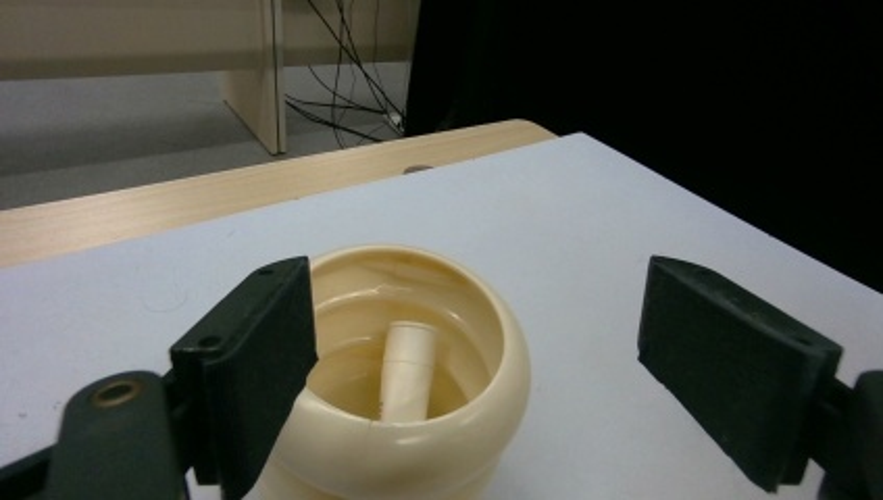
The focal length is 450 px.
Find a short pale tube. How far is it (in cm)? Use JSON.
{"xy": [409, 369], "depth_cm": 19.7}
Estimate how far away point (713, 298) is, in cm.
7.8
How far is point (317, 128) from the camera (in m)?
1.99
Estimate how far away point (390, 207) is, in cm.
39.4
